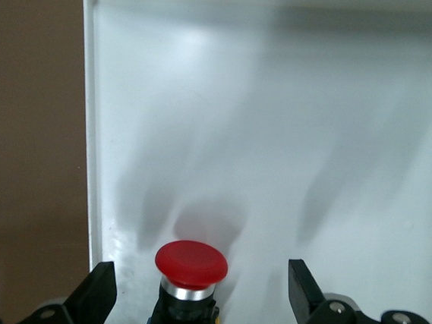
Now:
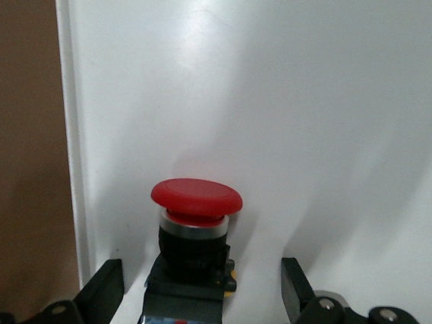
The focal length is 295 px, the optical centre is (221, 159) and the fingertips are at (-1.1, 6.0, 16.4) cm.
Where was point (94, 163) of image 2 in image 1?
[108, 222]
